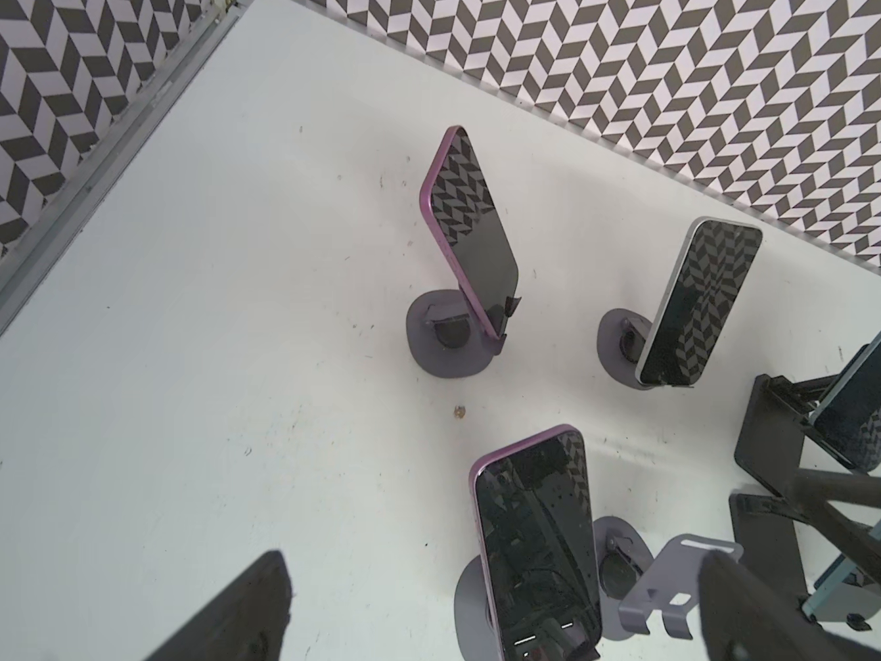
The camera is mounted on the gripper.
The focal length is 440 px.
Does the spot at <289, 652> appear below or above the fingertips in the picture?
below
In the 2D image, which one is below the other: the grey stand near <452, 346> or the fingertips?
the fingertips
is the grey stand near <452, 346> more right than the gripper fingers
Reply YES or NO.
NO
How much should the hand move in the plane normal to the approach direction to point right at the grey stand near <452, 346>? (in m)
left 0.021, then down 0.123
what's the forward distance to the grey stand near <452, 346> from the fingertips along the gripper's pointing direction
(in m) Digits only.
0.290
